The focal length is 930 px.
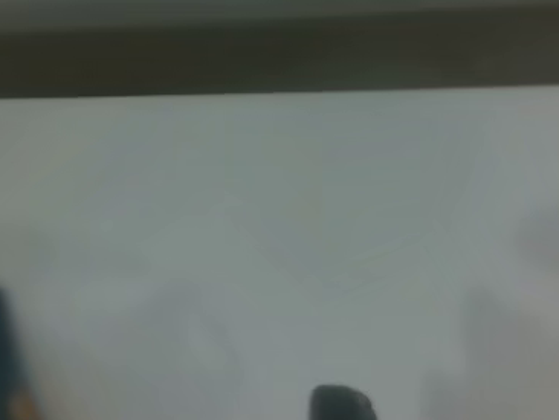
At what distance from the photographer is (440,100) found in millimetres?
450

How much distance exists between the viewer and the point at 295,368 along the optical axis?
43.9 centimetres

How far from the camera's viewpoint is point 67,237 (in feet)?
1.52

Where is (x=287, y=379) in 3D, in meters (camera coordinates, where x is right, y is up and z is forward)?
(0.004, -0.080, 0.439)

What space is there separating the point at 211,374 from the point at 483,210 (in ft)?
0.49

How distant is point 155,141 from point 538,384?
0.21 metres

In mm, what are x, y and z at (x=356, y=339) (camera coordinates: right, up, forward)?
(36, -61, 438)

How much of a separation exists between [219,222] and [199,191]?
1.9 cm

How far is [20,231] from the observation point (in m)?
0.47

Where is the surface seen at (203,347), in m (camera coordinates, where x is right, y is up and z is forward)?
(-0.036, -0.066, 0.447)

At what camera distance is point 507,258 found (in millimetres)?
435

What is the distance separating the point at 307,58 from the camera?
51.6cm

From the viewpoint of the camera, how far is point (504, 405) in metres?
0.42

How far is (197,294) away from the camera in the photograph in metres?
0.45

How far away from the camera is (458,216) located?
44.1cm

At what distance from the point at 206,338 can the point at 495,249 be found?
141 millimetres

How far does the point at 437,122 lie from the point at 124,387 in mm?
197

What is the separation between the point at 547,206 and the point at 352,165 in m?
0.09
